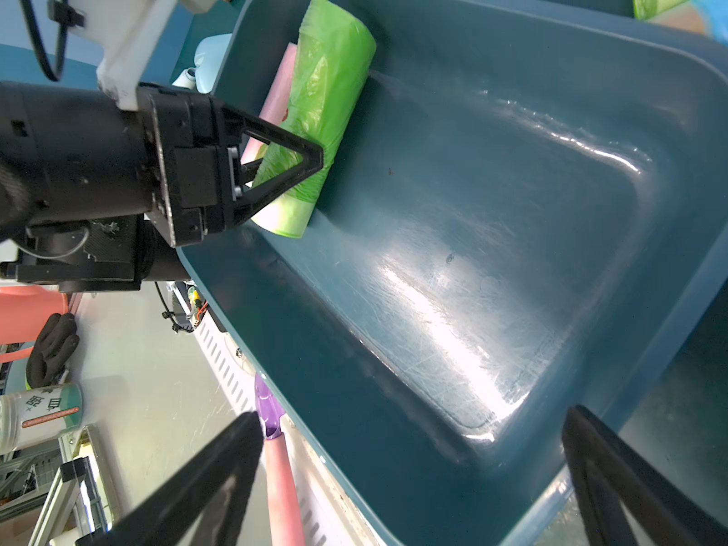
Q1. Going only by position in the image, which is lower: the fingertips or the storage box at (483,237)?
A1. The fingertips

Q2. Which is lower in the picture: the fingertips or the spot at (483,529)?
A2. The spot at (483,529)

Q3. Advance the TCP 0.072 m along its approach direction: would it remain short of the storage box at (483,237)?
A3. Yes

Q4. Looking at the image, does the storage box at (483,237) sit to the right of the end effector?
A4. Yes

